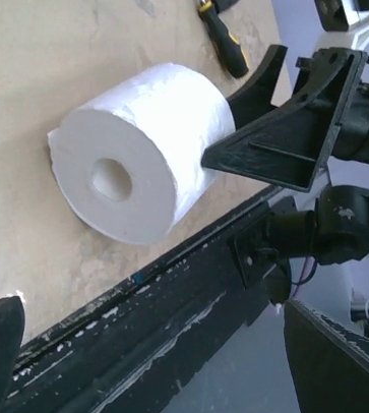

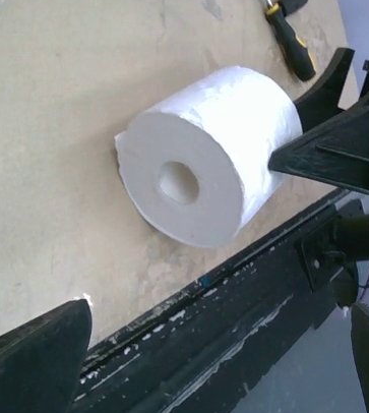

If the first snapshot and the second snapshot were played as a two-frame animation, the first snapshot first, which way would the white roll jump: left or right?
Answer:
right
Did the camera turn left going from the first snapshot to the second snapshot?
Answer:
yes
